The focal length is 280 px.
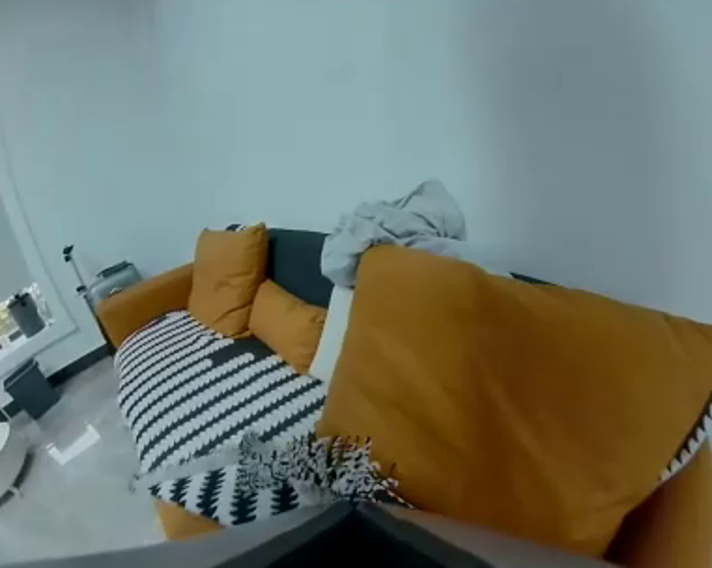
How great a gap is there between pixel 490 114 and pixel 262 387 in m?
0.706

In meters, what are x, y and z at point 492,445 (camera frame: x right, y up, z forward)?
(0.161, -0.178, 0.268)

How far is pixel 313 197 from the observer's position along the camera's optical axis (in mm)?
768

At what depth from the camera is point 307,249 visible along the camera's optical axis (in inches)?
31.57

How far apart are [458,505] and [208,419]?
552 mm

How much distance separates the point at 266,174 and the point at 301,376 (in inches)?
24.96

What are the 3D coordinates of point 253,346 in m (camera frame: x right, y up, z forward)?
(-0.309, -0.178, 0.802)

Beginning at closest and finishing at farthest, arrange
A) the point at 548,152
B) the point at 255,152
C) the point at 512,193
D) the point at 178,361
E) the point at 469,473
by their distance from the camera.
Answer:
the point at 469,473, the point at 548,152, the point at 512,193, the point at 178,361, the point at 255,152

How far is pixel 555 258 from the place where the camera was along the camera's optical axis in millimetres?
395

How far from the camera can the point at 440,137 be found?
48.0cm

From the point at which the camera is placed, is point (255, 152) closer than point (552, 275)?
No

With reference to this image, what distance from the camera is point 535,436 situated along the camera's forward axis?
0.800ft

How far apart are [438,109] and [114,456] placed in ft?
5.184

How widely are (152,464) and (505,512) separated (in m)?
0.672

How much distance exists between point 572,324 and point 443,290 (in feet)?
0.521

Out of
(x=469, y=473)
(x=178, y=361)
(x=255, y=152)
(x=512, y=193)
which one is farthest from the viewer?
(x=255, y=152)

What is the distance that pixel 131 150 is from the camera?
149.2 cm

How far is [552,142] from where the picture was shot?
35.4cm

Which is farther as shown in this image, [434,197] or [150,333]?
[150,333]

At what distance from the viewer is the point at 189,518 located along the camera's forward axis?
1.003 feet

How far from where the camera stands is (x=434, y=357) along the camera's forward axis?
0.342m

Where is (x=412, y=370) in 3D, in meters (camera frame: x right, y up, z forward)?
(0.076, -0.113, 0.358)
